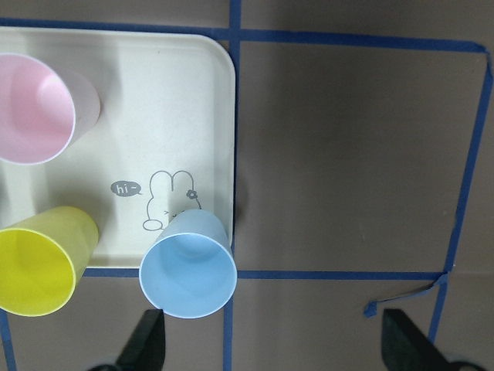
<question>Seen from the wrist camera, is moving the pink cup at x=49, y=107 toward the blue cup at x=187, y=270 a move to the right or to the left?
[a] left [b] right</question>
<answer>[b] right</answer>
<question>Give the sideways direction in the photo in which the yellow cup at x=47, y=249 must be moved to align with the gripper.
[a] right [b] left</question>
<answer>[a] right</answer>
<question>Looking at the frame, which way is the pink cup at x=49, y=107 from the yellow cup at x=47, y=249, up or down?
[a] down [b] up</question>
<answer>[b] up</answer>
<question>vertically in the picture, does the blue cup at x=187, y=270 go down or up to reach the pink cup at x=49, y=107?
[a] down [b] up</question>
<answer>[b] up</answer>
